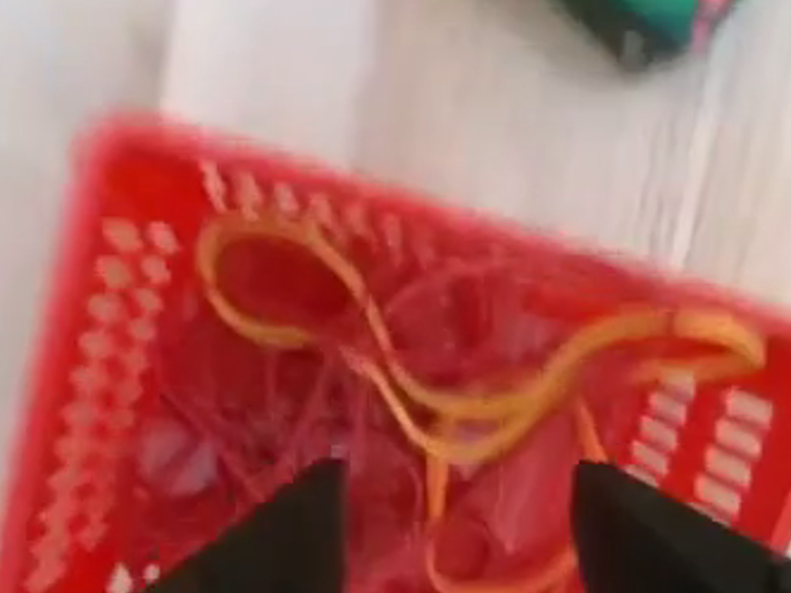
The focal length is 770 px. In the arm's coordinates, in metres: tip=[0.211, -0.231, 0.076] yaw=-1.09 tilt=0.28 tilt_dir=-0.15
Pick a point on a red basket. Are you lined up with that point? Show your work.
Red basket: at (175, 339)
Going straight down, the gripper lands at: (383, 406)
Offset right in the image ≈ -0.049 m
Offset up in the image ≈ 0.016 m
Image right, in the arm's axes = (cos(yaw), sin(yaw)) = (cos(-1.09), sin(-1.09)) = (0.462, -0.887)
Image up, in the arm's axes = (-sin(yaw), cos(yaw)) = (0.887, 0.462)
Move = offset right × image right + offset up × image up = -0.049 × (0.462, -0.887) + 0.016 × (0.887, 0.462) = (-0.008, 0.051) m
Goal = tip + move = (0.211, -0.231) + (-0.008, 0.051) = (0.203, -0.180) m
Distance to move = √((-0.008)² + 0.051²) = 0.052 m
Lined up (within 0.02 m)? 0.052 ≥ 0.02, so no
